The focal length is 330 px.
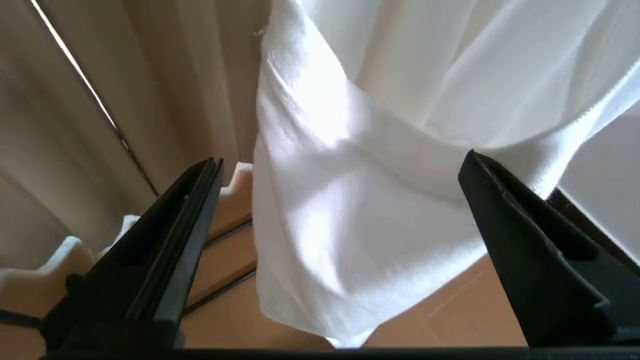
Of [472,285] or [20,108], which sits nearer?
[20,108]

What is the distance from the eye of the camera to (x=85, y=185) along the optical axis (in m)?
0.81

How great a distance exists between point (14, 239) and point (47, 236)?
6.7cm

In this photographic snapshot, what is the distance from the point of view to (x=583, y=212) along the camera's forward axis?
1.12 metres

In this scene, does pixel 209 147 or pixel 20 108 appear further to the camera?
pixel 209 147

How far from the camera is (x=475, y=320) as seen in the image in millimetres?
1066

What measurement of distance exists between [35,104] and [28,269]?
1.988 feet

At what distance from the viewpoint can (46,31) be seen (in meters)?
0.50

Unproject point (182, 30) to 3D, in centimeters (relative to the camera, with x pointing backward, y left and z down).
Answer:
(-61.7, 25.8, -28.6)

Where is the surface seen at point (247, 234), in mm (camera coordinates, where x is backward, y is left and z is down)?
(-1103, 237, 186)

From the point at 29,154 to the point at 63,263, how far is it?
46.2 cm

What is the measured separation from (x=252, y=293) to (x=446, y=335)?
63.3 cm

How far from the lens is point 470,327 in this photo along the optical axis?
1052 millimetres

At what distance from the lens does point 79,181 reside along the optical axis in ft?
2.59

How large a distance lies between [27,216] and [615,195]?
1677 mm

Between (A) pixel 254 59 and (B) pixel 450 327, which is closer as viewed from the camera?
(A) pixel 254 59

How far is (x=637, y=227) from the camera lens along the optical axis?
100.5 cm

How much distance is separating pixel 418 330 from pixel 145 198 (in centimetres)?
94.1

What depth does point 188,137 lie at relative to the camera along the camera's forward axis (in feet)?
2.81

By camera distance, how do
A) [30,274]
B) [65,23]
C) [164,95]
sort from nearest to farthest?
[65,23] < [164,95] < [30,274]

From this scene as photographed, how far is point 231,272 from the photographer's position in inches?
41.09

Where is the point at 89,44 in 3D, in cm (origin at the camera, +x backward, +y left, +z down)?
(-54.8, 38.8, -23.1)

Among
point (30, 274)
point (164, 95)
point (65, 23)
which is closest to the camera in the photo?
point (65, 23)
